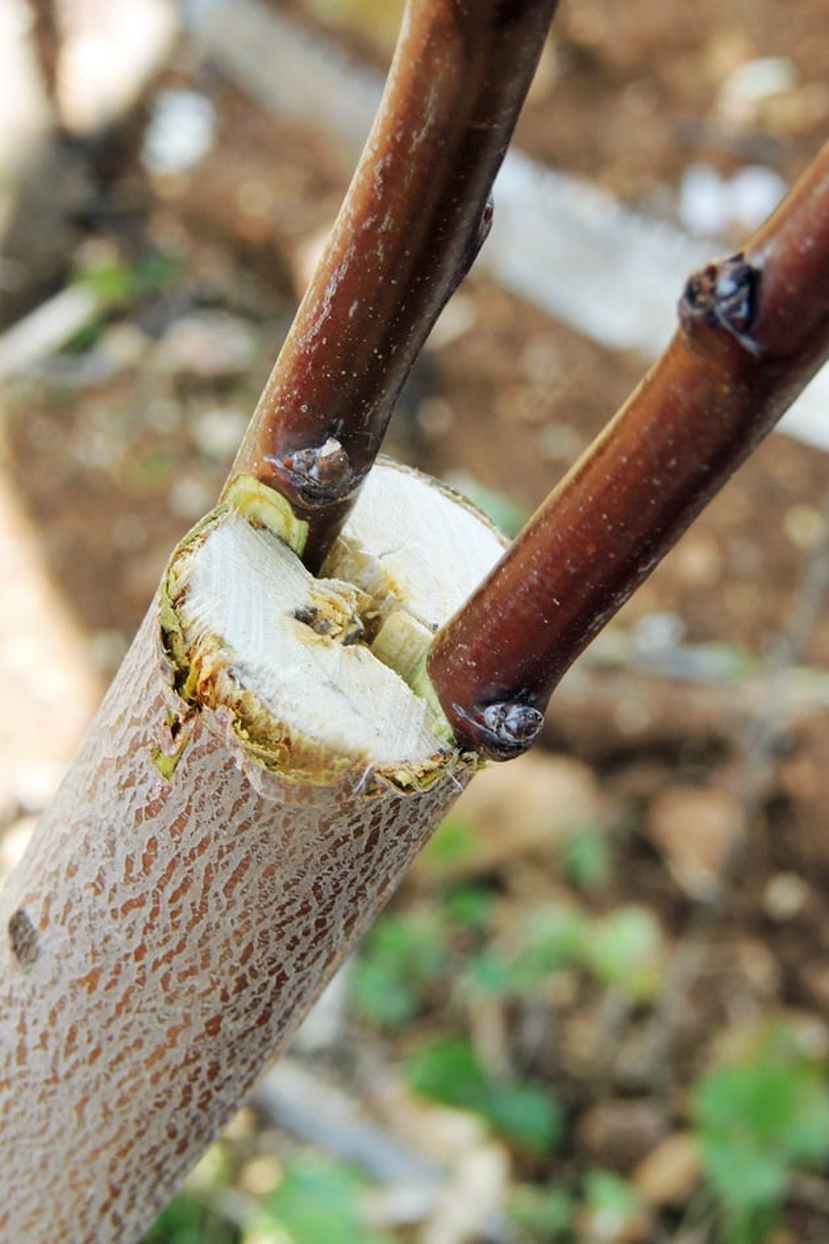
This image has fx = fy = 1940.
Question: How big is the green leaf located at (486, 1094) along its longest side?
A. 7.6 centimetres B. 4.2 centimetres
Answer: B

